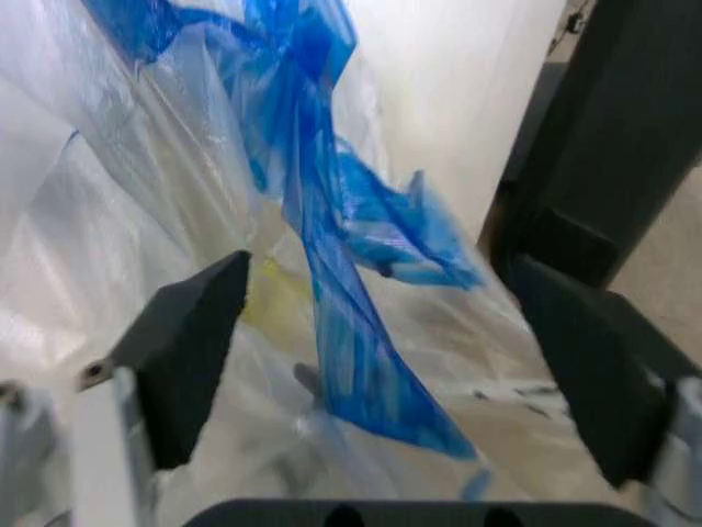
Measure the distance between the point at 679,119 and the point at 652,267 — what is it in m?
0.459

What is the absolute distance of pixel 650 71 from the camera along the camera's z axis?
48.7 cm

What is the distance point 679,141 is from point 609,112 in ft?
0.297

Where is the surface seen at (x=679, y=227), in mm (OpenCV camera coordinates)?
(851, -76, 925)

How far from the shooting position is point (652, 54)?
47.9cm

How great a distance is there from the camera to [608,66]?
509 mm

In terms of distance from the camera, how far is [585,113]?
553 mm

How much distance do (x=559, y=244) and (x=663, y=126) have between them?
200 mm

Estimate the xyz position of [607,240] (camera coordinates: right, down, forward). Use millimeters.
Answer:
(435, -33, 605)

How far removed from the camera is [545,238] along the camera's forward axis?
67.1 cm

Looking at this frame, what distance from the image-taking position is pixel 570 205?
2.027 feet

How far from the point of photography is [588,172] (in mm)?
581

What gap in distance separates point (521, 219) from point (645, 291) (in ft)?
1.211

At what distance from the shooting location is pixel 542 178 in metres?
0.630

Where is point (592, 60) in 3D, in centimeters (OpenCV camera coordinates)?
(34.5, -22.0, 50.8)

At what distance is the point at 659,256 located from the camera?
864mm
